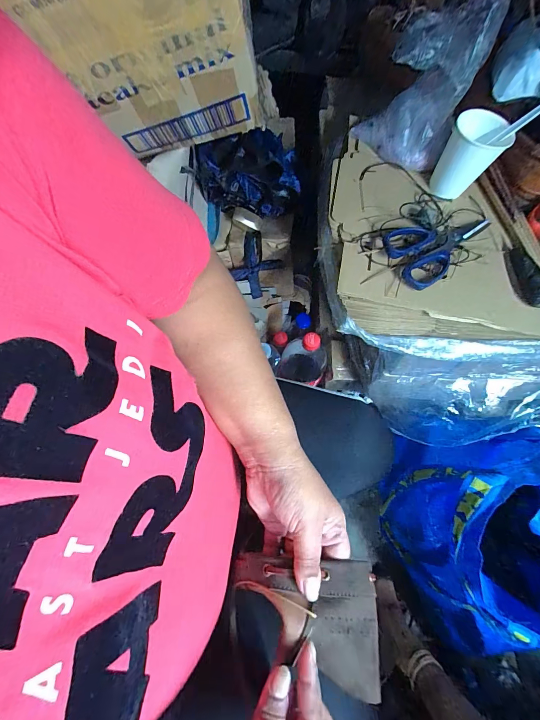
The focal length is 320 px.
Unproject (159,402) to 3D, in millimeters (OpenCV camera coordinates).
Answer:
(-61, 23, 176)

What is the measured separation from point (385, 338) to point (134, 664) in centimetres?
39.9

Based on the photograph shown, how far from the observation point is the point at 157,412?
172 millimetres

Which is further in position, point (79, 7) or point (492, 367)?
point (492, 367)

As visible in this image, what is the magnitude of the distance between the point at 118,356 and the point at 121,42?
335 millimetres

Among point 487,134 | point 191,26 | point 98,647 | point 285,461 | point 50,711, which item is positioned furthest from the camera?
point 487,134

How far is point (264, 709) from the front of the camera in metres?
0.227

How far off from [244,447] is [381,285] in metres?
0.273

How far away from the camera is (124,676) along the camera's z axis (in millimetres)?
149

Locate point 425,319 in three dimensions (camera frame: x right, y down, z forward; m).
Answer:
(0.202, -0.053, 0.417)

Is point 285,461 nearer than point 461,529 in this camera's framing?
Yes

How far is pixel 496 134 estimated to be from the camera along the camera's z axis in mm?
422

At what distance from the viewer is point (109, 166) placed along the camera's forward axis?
178 millimetres

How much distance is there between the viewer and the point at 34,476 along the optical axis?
0.415 feet

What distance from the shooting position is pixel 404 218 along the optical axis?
17.26 inches

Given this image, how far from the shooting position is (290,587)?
26.3 centimetres

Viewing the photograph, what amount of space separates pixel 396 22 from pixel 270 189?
341mm

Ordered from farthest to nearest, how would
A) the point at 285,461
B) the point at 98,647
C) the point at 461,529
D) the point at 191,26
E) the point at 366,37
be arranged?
1. the point at 366,37
2. the point at 461,529
3. the point at 191,26
4. the point at 285,461
5. the point at 98,647

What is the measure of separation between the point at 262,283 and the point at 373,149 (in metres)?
0.286

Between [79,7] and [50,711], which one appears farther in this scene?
[79,7]

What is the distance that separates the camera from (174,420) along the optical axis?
0.183 m

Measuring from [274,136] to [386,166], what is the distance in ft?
0.713

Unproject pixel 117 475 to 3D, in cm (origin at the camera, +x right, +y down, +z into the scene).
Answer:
(-7.3, 5.5, 15.2)
